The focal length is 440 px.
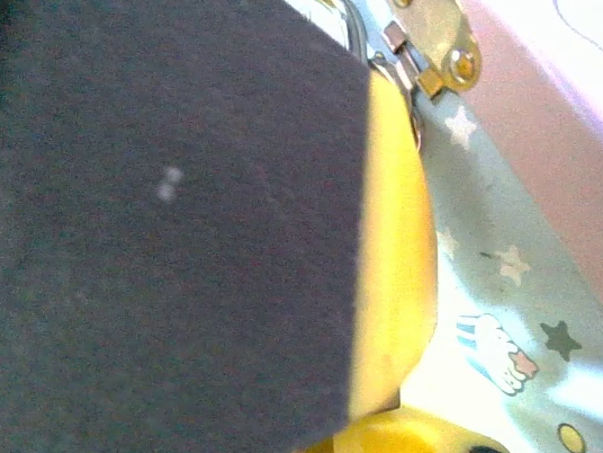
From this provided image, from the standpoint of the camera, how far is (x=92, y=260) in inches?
1.19

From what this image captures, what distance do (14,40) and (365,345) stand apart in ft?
0.122

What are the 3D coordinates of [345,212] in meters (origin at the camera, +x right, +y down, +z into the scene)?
(0.004, -0.001, 0.041)

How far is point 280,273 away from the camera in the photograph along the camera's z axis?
36 mm

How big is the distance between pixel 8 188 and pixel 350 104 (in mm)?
30

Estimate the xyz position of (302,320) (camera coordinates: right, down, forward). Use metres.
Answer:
(0.000, 0.008, 0.037)

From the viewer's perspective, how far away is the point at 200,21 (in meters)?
0.036

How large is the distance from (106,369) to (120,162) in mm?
14

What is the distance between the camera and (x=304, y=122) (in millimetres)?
40

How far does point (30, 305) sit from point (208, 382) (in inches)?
0.52

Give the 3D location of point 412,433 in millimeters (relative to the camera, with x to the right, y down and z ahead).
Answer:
(18, 33, 70)

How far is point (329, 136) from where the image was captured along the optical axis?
0.135ft

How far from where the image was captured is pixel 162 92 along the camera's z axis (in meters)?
0.034

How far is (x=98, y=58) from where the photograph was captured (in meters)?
0.032

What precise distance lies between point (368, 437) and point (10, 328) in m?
0.059

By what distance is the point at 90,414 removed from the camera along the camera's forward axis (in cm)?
2.9

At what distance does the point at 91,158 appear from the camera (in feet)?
0.102
